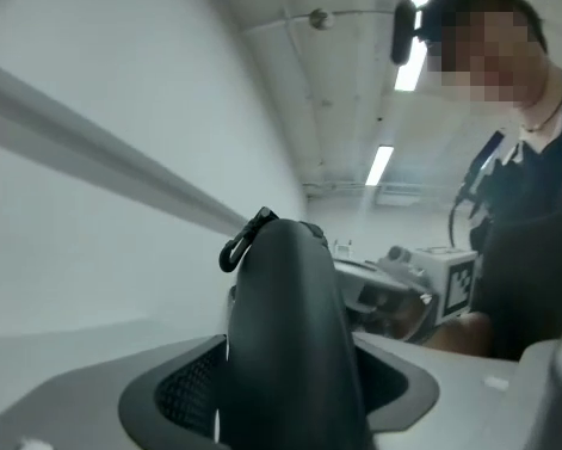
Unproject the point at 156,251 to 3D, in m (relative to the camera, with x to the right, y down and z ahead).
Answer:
(-0.674, 0.125, 0.865)

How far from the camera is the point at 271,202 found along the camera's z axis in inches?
87.18

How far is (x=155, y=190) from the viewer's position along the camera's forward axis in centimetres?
87.4

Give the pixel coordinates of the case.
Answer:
[289, 307]

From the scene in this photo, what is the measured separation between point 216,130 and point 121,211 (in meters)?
0.813

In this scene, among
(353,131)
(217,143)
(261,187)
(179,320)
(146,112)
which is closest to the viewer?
(146,112)

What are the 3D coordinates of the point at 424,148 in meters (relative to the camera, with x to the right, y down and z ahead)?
(2.360, -1.361, 2.481)

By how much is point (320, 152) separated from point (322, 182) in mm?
1019

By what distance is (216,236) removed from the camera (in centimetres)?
139.1

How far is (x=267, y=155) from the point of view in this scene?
6.891 ft

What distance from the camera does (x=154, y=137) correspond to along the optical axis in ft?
2.343

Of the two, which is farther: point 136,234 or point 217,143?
point 217,143

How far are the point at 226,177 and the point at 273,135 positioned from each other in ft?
4.321

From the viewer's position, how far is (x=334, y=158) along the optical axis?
3200mm

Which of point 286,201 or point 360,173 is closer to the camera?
point 286,201

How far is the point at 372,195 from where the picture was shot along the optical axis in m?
4.113

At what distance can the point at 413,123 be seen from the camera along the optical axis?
2.120 meters

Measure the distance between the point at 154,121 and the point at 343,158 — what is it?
3087 mm
